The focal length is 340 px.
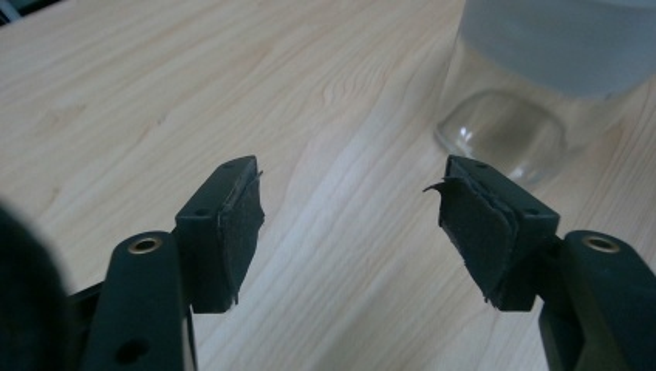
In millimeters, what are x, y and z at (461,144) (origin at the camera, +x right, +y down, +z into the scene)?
(81, -25, 204)

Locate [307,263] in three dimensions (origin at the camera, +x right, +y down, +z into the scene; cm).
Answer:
(-1.1, 3.9, 16.8)

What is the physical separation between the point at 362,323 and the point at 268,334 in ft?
0.141

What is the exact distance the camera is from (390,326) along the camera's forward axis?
14.9cm

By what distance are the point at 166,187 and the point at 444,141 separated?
0.172m

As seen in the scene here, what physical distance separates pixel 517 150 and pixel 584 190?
0.039m

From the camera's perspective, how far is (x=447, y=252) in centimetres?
16.6

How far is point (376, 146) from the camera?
208 millimetres

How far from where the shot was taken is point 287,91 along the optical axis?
243mm

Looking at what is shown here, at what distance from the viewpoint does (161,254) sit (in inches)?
2.83

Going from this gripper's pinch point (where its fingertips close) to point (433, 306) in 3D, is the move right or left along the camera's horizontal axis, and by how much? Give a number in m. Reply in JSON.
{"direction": "right", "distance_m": 0.038}

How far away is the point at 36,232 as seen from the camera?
0.190 meters

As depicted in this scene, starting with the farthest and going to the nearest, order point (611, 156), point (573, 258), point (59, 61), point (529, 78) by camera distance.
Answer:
point (59, 61) → point (611, 156) → point (529, 78) → point (573, 258)

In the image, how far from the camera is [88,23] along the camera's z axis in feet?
1.043

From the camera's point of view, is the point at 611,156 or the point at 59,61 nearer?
the point at 611,156

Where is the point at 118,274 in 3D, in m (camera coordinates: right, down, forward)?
(-0.041, 0.018, 0.066)

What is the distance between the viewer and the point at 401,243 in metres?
0.170

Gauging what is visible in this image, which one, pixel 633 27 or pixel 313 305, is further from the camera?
pixel 313 305

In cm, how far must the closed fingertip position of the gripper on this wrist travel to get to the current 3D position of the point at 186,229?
5.6

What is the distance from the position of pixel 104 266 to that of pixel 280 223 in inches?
3.75

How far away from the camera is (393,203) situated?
7.26 inches

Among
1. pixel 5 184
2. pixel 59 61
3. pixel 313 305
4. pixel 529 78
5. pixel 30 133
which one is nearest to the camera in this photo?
pixel 529 78

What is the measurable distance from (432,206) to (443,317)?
0.058 metres

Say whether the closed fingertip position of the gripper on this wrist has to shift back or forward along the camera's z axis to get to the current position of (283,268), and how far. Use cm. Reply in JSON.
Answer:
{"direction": "forward", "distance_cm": 5.6}

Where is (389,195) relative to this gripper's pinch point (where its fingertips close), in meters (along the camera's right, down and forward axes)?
(0.024, 0.003, 0.076)

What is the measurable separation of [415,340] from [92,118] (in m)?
0.259

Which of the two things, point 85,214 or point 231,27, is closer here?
point 85,214
